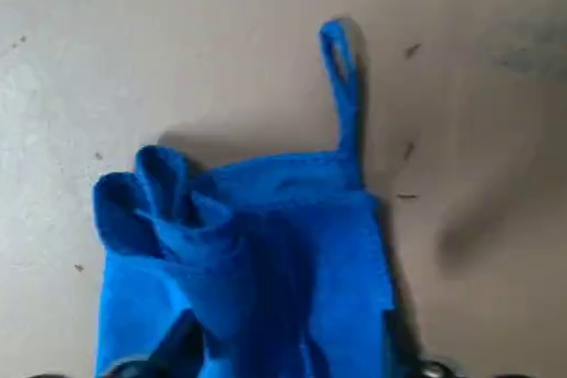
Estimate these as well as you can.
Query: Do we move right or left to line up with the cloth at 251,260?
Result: left
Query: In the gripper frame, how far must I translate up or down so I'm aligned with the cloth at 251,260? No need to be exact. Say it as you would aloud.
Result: up: twenty-two millimetres
